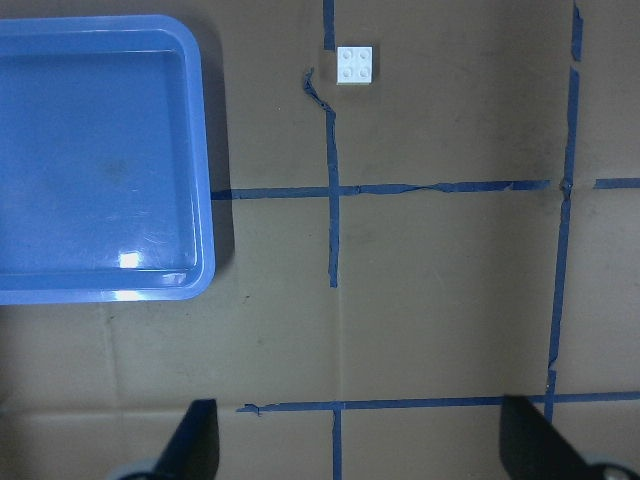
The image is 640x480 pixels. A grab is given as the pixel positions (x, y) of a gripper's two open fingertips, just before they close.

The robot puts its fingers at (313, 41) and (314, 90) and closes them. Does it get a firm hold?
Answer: No

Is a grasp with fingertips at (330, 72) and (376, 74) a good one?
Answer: Yes

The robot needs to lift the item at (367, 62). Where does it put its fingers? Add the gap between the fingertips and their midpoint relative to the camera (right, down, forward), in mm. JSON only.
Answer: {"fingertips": [[326, 67], [381, 66]], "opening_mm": 53, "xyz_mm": [30, -164, 442]}

